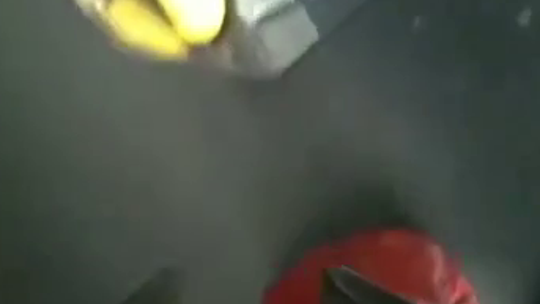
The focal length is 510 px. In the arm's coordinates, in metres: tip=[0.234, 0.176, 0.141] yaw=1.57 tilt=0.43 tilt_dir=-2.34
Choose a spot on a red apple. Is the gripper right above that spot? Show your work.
Red apple: at (388, 265)
Where the gripper would land: (335, 220)
Error right in the picture ≈ 0.025 m
Error up in the picture ≈ -0.010 m
Picture right, in the arm's axes = (cos(yaw), sin(yaw)) = (cos(1.57), sin(1.57)) = (0.001, 1.000)
Picture up, in the arm's axes = (-sin(yaw), cos(yaw)) = (-1.000, 0.001)
Move = error right × picture right + error up × picture up = 0.025 × (0.001, 1.000) + (-0.010) × (-1.000, 0.001) = (0.010, 0.025) m
Target = tip + move = (0.234, 0.176) + (0.010, 0.025) = (0.244, 0.201) m
Distance to move = √(0.010² + 0.025²) = 0.027 m
Lined up (within 0.02 m)? 0.027 ≥ 0.02, so no
